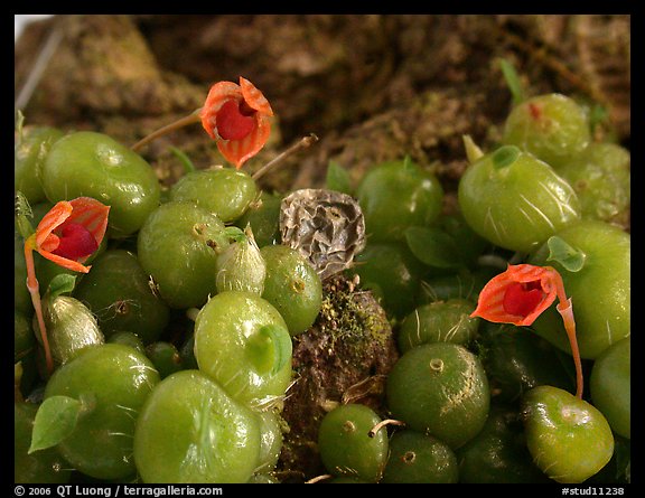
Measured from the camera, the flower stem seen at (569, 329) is 10 cm away.
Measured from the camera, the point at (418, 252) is 11 cm away.
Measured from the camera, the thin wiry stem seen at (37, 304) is 9 cm away.
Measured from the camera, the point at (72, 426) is 8 cm away.
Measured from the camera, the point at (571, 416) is 9 cm away.
